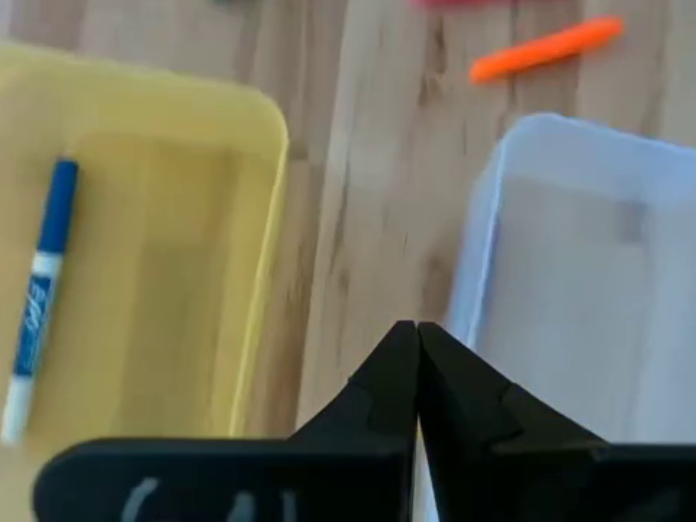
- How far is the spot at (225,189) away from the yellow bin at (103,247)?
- About 66 mm apart.
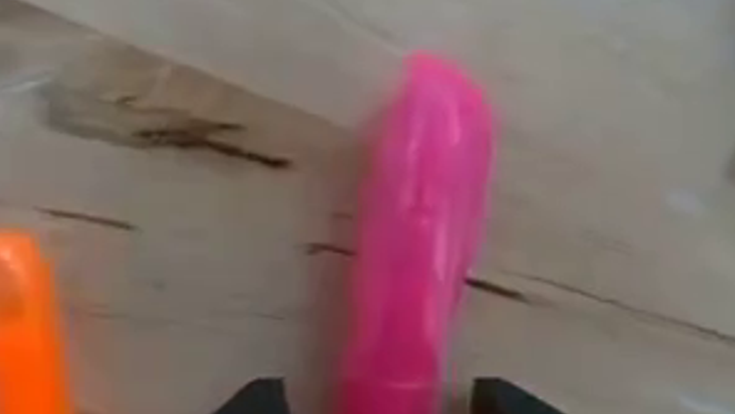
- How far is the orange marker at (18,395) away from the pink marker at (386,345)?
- About 44 mm apart.
